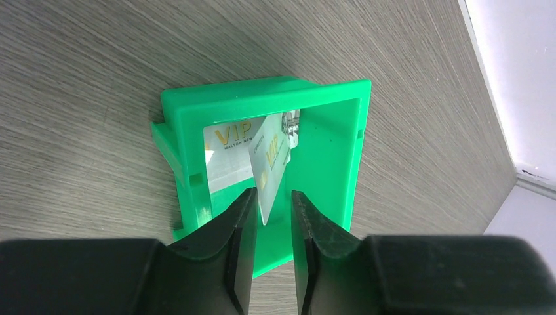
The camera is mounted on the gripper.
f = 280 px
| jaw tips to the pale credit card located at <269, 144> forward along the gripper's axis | 0.045 meters. |
